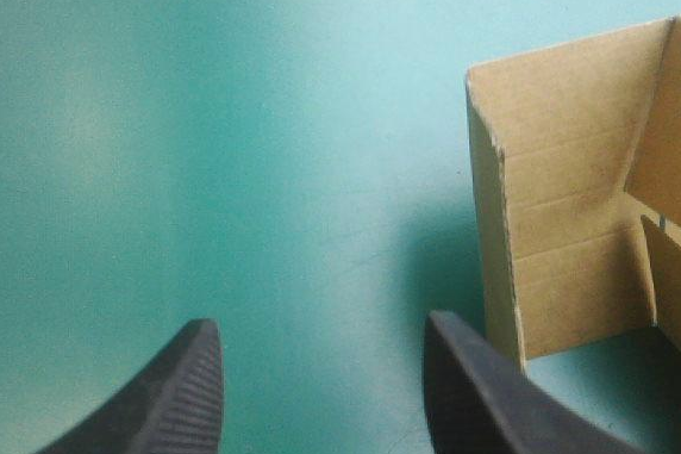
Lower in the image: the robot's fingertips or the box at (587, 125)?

The robot's fingertips

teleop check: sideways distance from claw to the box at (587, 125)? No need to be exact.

Right by 13 centimetres

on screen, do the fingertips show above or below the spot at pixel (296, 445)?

Above

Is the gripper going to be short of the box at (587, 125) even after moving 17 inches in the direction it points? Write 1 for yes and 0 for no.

0

